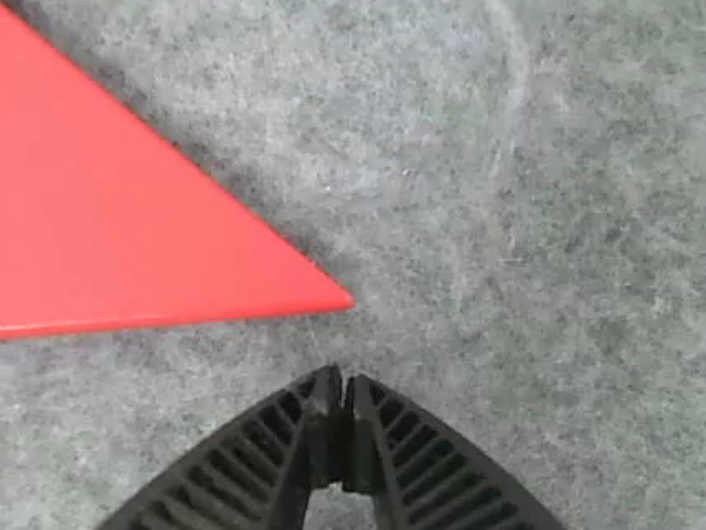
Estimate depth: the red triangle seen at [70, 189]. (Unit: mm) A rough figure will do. 128 millimetres
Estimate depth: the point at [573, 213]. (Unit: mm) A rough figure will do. 143 millimetres
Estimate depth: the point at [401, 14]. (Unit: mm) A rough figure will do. 146 millimetres
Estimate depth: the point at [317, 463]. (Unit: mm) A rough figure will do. 115 millimetres
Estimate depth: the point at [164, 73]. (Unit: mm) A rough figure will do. 142 millimetres
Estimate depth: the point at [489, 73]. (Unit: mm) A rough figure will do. 146 millimetres
